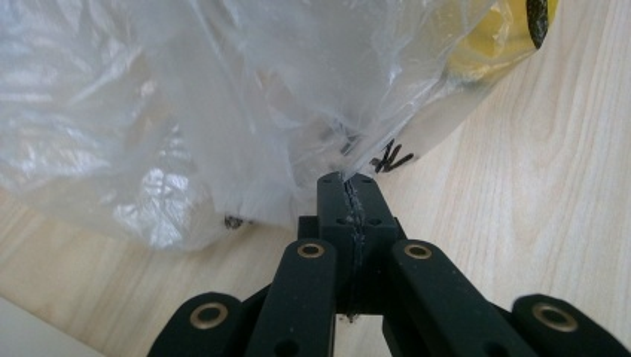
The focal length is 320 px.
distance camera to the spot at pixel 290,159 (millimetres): 134
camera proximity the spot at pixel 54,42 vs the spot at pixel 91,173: spot at pixel 91,173
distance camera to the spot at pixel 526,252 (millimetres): 131
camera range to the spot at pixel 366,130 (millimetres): 131
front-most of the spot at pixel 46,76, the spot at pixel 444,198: spot at pixel 444,198
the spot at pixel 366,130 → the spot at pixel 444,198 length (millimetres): 45
